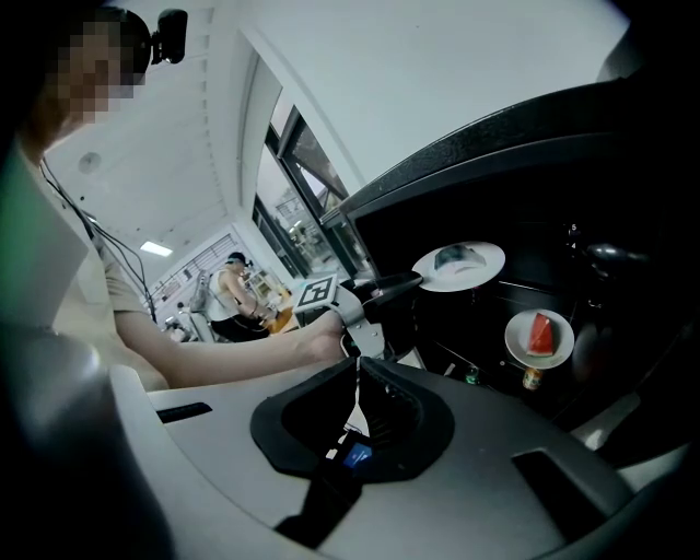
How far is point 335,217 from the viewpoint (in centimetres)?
136.0

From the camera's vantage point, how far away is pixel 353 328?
189mm

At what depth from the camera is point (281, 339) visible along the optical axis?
0.20 metres

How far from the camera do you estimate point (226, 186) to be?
7.727ft

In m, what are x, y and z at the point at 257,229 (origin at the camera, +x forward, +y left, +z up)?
(3.353, 2.307, 1.141)

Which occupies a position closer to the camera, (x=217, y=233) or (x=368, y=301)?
(x=368, y=301)

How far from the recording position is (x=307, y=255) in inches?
104.72

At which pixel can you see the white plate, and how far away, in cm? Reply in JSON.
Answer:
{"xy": [488, 264], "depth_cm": 19.6}

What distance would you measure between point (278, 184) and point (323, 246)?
37.13 inches

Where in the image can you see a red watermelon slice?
(541,331)

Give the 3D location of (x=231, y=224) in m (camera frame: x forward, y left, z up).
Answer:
(3.529, 3.272, 1.397)

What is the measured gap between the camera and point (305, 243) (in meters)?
2.39

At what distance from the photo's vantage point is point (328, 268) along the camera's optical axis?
2425 millimetres

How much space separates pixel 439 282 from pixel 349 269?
157.3cm

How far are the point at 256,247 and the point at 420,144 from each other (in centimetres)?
409.4

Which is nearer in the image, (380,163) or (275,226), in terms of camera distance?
(380,163)

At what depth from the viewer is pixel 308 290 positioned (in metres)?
0.25

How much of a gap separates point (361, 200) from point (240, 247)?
4.95 meters

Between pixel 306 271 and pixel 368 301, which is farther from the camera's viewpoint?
pixel 306 271
